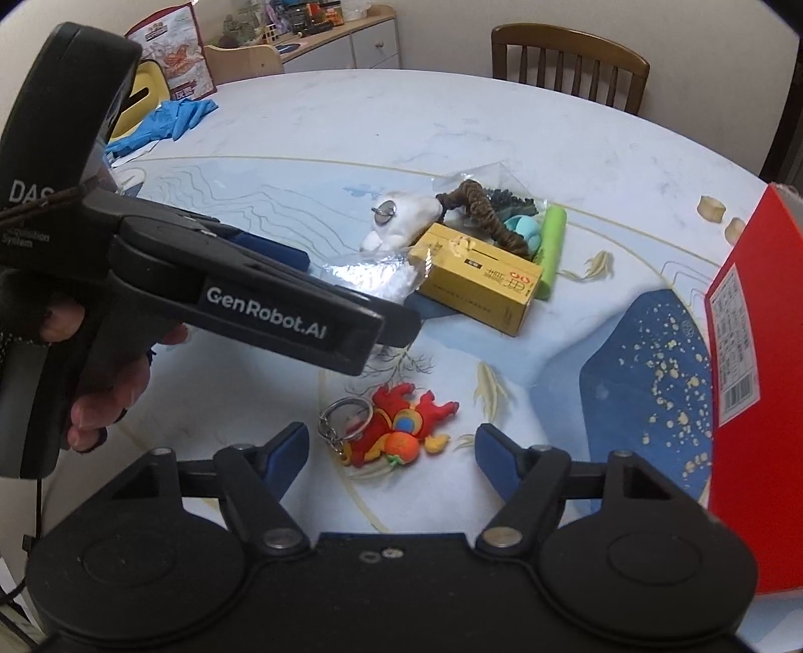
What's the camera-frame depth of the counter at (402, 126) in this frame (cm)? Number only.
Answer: 36.0
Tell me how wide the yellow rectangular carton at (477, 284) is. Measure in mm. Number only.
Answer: 42
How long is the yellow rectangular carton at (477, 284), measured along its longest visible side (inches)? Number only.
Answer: 2.8
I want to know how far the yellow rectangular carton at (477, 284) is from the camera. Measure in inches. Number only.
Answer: 7.4
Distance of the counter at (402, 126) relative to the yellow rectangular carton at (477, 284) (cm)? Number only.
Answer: 27.0
